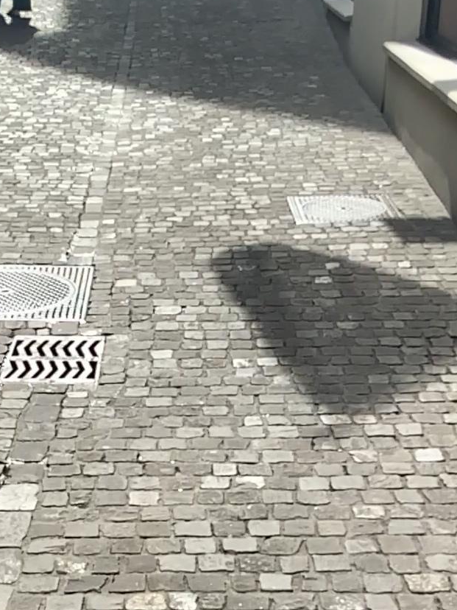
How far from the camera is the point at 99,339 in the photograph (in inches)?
186

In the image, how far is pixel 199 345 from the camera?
471 cm

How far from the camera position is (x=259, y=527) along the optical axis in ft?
10.7

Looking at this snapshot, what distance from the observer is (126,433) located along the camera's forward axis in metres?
3.90

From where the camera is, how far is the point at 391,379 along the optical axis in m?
4.43

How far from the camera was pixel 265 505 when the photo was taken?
3398 millimetres

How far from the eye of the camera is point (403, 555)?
313 cm

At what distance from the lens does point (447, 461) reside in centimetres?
371
